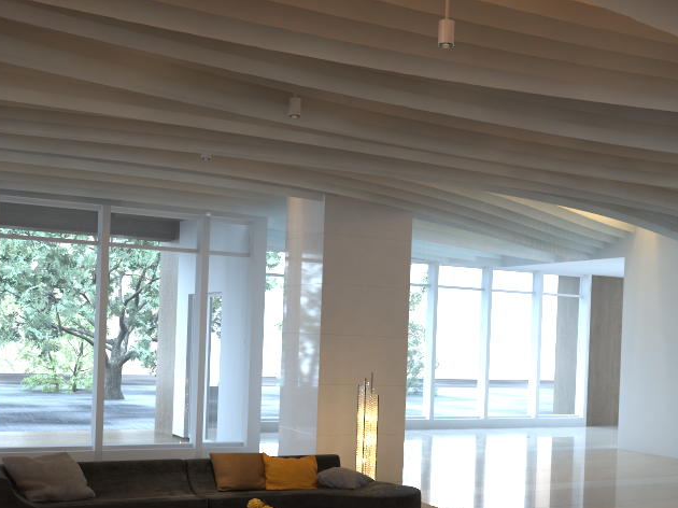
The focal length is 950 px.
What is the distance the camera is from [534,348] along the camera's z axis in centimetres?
2103

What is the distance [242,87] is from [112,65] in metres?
0.98

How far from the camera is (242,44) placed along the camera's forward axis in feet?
20.4

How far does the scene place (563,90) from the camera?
6402mm

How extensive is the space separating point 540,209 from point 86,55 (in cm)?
892

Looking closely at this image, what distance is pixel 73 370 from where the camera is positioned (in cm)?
1313

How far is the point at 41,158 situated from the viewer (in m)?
10.2

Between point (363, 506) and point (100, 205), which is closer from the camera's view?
point (363, 506)

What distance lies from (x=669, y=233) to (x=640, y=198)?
142 inches

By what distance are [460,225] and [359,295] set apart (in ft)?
8.77

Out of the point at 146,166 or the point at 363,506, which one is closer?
the point at 363,506

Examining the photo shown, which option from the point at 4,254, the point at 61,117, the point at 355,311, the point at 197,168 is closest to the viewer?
the point at 61,117

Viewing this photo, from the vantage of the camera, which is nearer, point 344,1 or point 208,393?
point 344,1

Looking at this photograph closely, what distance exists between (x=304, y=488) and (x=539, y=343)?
1252 centimetres

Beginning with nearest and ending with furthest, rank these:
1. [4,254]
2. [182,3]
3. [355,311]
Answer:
[182,3] → [355,311] → [4,254]

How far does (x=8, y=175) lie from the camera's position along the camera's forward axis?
1197 cm

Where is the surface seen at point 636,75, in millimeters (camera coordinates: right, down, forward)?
(2008, -1201, 6440)

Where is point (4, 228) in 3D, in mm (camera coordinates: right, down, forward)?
(-4321, -303, 12901)

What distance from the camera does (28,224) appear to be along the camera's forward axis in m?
13.0

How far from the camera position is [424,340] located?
19.9 m

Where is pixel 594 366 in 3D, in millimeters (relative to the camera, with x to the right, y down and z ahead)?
(5907, 2583, 21573)

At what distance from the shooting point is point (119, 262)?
13.5 m

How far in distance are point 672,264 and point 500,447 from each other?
435 cm
